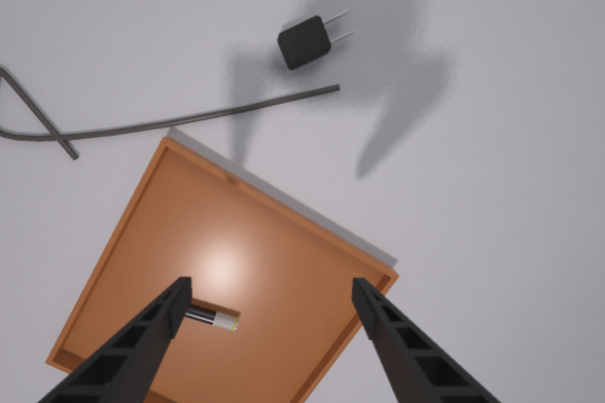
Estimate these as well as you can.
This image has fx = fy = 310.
What's the forward offset of the battery from the fingertips along the tool axis (millimetres)?
=> about 73 millimetres
From the tips of the fingers, how far is it to the tray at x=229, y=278 (millimetres)?
=> about 97 millimetres
Which direction along the image's vertical axis must the gripper shift to point at the charger?
=> up
